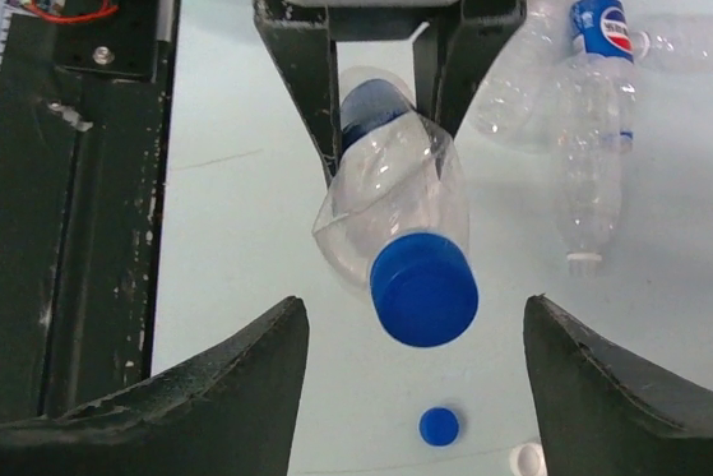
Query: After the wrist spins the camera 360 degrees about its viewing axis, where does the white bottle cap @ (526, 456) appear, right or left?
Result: right
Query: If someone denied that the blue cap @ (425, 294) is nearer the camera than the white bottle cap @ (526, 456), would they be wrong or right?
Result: wrong
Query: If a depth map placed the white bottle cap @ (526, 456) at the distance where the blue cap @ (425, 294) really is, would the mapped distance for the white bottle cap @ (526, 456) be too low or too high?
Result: too low
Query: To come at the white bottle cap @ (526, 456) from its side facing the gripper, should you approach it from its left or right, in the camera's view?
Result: left
